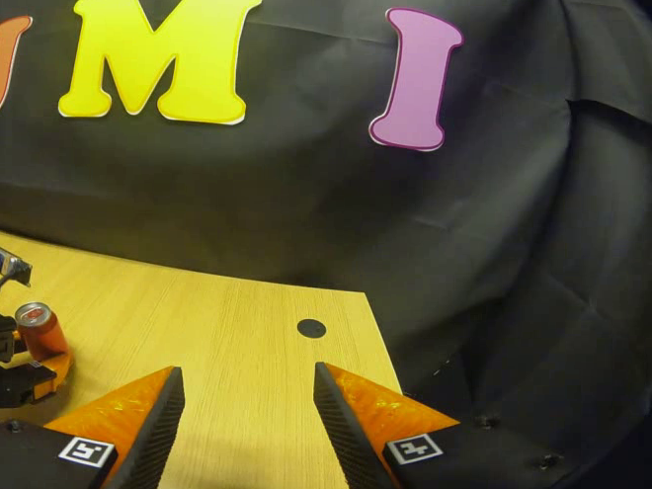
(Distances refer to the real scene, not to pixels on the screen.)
> How far would I have to move to get from point (259, 443) to point (223, 458) in a straight line?
Approximately 0.052 m.
> How far would I have to move to get from point (36, 306) to point (245, 458) in a straight line?
Approximately 0.345 m.
> How far would I have to move to get from point (324, 19) to point (387, 180) in a straight line?
Approximately 0.337 m.
> camera distance: point (245, 458) less than point (324, 19)? (yes/no)
Yes.
> What's the camera depth reading for point (387, 180)?
Approximately 0.549 m.
> How far away does point (259, 443) sit from the point where this was shot?
Approximately 0.319 m.
